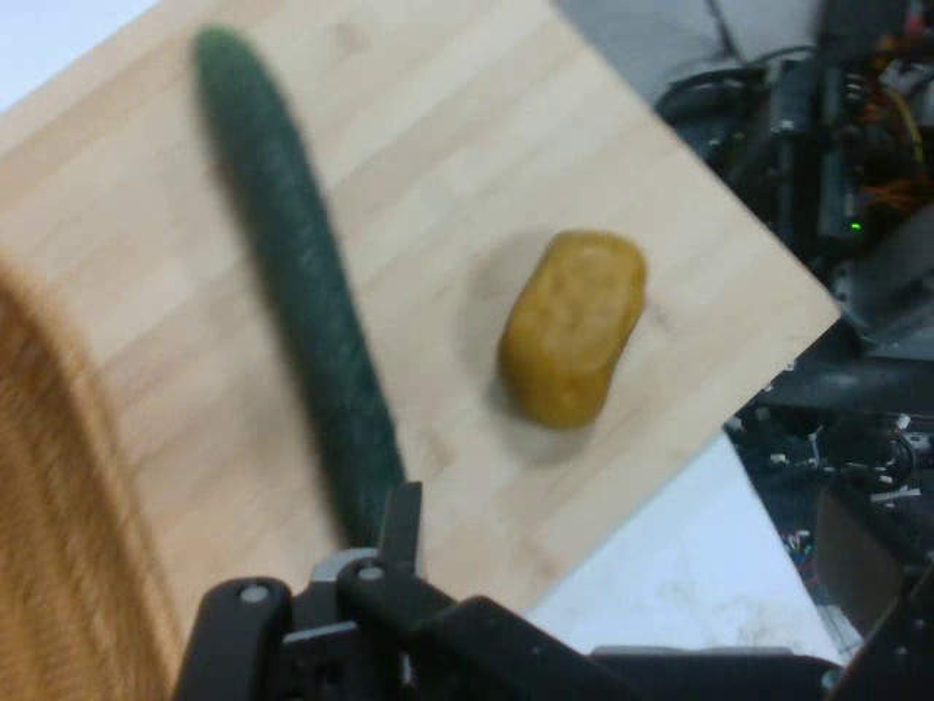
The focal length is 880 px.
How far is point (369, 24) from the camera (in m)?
0.461
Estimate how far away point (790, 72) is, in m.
0.744
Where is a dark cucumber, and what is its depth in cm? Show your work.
Pixel: (260, 149)
Edges: (269, 293), (341, 270)
Size in pixels = sqrt((341 - 269)^2 + (293 - 270)^2) = 76 px
Real size: about 3.5 cm
Depth = focal length * real size / size in pixels = 880 * 3.5 / 76 = 40.5 cm
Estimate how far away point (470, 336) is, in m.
0.426
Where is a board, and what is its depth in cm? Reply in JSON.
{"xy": [469, 130], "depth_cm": 45.0}
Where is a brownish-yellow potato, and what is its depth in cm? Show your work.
Pixel: (578, 307)
Edges: (533, 418), (608, 232)
Size in pixels = sqrt((608 - 533)^2 + (418 - 232)^2) = 201 px
Real size: about 9.1 cm
Depth = focal length * real size / size in pixels = 880 * 9.1 / 201 = 39.8 cm
